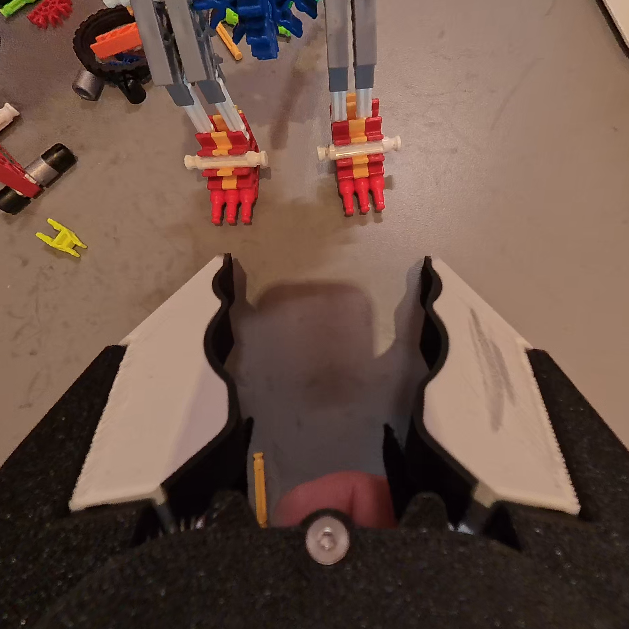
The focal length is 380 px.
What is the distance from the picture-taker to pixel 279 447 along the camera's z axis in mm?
145

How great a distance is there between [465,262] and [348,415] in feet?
0.251

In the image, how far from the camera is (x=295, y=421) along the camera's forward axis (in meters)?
0.146

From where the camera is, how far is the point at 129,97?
0.574 ft

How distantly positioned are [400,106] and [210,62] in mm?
88

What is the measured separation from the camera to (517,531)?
0.057 m

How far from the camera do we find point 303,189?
16.3 cm

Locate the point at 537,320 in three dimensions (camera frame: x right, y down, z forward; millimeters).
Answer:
(86, 2, 142)

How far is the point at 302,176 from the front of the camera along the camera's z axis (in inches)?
6.47

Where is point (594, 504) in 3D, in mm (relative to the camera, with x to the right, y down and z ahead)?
(45, 30, 59)

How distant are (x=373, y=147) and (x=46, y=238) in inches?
5.58

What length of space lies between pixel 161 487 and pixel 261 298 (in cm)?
9.9

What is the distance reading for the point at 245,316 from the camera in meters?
0.156

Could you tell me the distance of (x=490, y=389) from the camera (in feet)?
0.260

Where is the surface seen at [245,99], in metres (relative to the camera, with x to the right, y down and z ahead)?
(-0.032, -0.102, 0.174)

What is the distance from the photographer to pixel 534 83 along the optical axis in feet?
0.524
